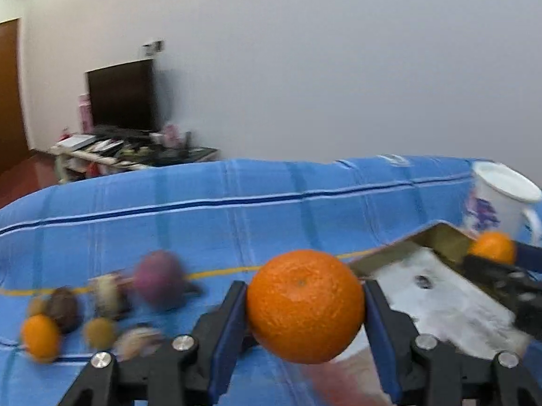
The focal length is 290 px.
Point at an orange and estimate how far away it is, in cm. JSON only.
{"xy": [306, 301], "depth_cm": 9.7}
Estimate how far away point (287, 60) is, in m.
1.179
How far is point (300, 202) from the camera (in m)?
0.317
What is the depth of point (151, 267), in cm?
19.8
